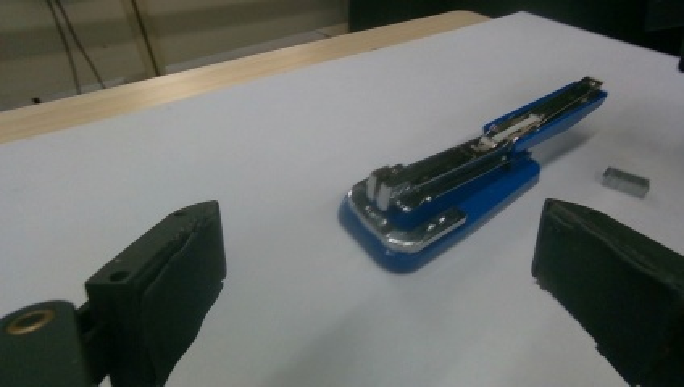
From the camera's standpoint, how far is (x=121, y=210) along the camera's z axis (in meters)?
0.198

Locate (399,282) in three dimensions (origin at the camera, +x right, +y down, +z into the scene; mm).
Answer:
(28, 44, 171)

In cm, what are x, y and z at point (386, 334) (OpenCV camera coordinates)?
(1.9, 6.1, 15.2)

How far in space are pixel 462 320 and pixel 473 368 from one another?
0.021 m

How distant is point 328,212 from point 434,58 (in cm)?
25.0

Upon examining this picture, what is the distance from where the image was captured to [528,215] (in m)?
0.208

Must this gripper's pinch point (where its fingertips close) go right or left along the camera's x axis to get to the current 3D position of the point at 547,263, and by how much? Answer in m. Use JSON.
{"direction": "right", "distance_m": 0.043}

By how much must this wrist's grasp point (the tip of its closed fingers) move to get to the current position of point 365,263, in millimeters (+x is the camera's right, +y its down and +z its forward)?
(2, 28, 65)

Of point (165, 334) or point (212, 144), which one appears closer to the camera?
point (165, 334)

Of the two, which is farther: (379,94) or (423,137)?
(379,94)

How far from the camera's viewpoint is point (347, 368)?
141 mm

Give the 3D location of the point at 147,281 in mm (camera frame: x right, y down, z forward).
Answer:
(-35, 16, 62)

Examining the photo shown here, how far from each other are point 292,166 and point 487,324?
0.477 ft

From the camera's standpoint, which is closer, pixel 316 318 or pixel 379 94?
pixel 316 318

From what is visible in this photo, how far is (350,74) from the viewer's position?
332 millimetres

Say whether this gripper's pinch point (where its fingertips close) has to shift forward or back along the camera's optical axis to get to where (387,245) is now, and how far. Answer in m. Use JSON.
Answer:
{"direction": "forward", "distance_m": 0.058}

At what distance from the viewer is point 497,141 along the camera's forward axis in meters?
0.210

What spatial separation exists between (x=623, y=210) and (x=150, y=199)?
287 millimetres

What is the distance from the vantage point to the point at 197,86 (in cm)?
35.0

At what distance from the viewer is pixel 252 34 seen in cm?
140.5

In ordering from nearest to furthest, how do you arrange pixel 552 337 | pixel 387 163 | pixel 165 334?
pixel 165 334 → pixel 552 337 → pixel 387 163

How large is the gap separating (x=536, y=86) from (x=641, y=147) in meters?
0.105

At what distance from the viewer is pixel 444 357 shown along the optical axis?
0.146m

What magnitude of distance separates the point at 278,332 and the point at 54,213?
0.148 metres

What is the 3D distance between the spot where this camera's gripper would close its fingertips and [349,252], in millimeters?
73

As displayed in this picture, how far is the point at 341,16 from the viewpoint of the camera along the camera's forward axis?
62.65 inches

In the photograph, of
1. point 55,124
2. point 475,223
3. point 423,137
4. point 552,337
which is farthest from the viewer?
point 55,124
